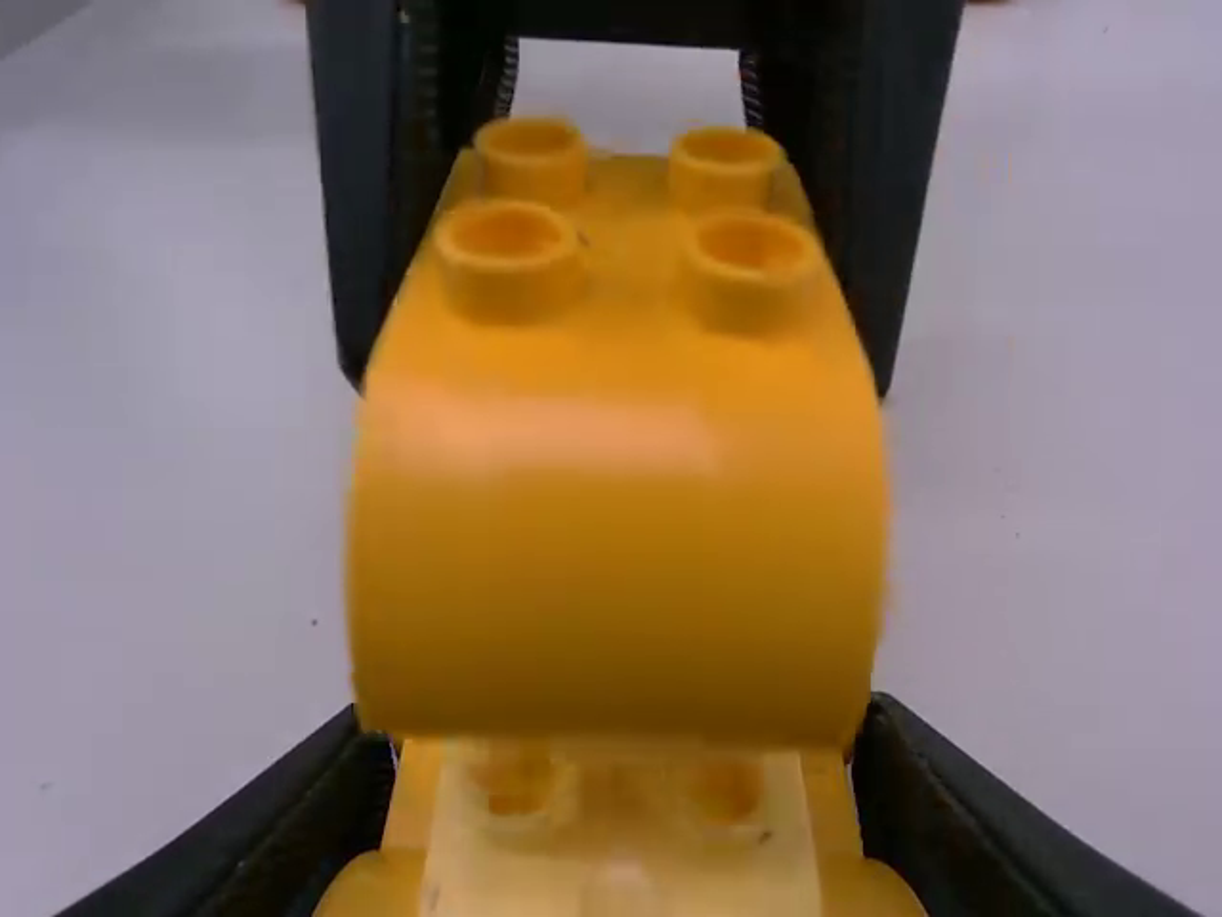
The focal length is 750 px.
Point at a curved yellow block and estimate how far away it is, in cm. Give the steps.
Location: (617, 524)
Opposite edges: (360, 424), (881, 440)
Size in the image = sqrt((881 - 360)^2 + (440 - 424)^2) = 521 px
Actual size ≈ 3.4 cm
Distance = focal length * actual size / size in the image = 750 * 3.4 / 521 = 4.9 cm
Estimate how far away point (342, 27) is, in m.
0.056
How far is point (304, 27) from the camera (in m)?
0.338
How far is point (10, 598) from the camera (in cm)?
12.6
